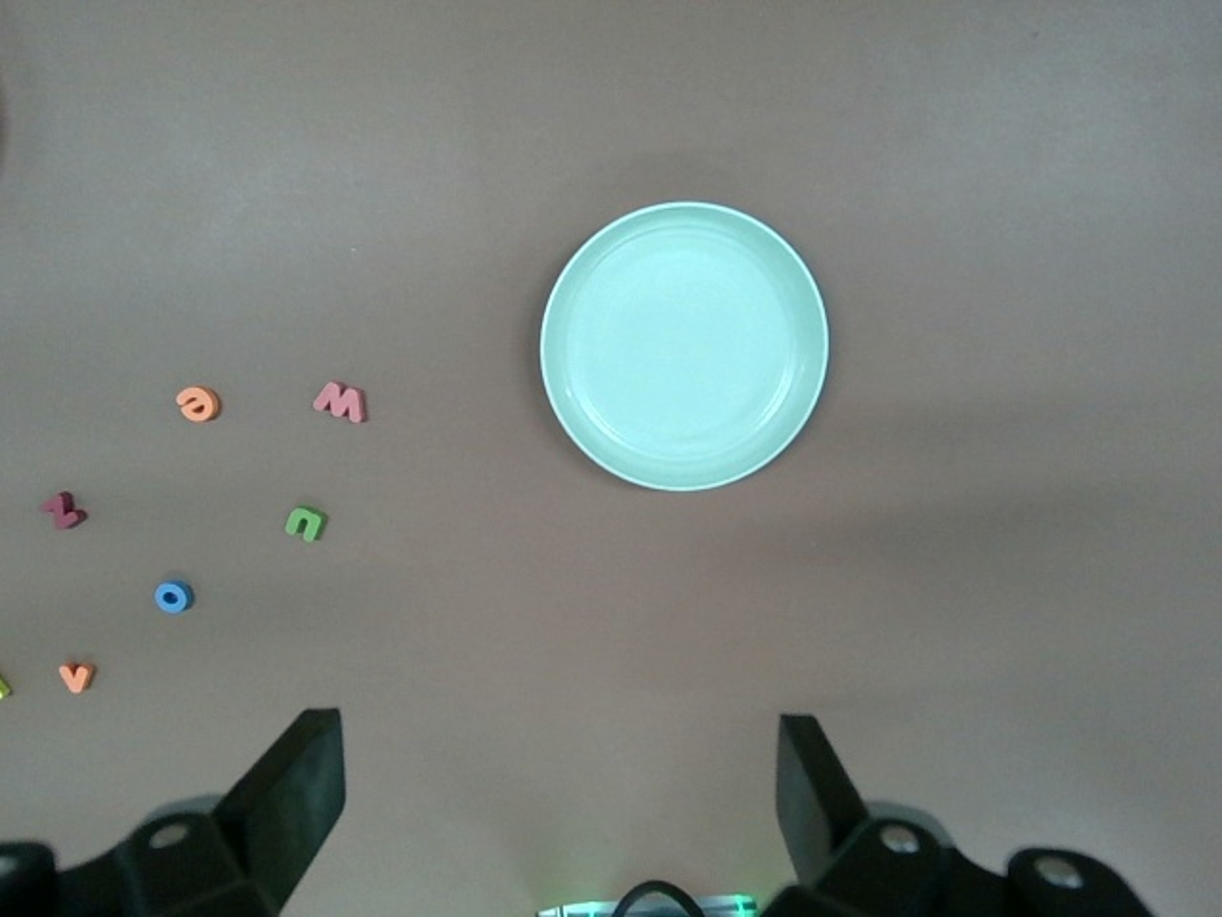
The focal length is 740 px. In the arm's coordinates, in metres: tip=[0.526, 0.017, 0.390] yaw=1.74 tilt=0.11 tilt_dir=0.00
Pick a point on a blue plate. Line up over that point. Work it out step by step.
Blue plate: pixel (684, 323)
Going straight down, the gripper lands at: (604, 426)
Gap right in the picture ≈ 0.058 m
Gap up in the picture ≈ 0.072 m
Picture right, in the arm's axes = (cos(yaw), sin(yaw)) = (cos(1.74), sin(1.74)) = (-0.168, 0.986)
Picture up, in the arm's axes = (-sin(yaw), cos(yaw)) = (-0.986, -0.168)
Move = gap right · picture right + gap up · picture up = 0.058 · (-0.168, 0.986) + 0.072 · (-0.986, -0.168) = (-0.081, 0.045) m
New position = tip + move = (0.526, 0.017) + (-0.081, 0.045) = (0.445, 0.062) m
Distance to move = √((-0.081)² + 0.045²) = 0.093 m
Lined up to begin with (within 0.02 m)? 0.093 ≥ 0.02, so no
